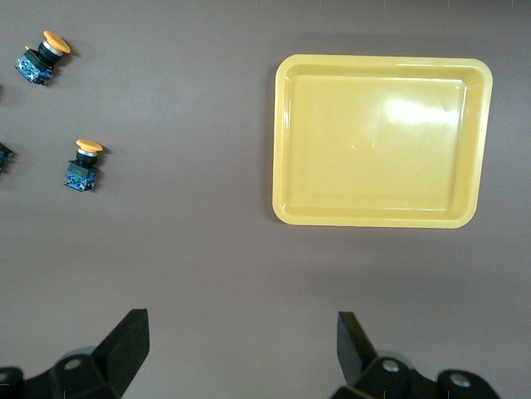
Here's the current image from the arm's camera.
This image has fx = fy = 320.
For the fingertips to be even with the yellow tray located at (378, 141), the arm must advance 38.2 cm.
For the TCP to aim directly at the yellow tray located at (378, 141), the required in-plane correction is 19.9 cm right and 11.4 cm up.
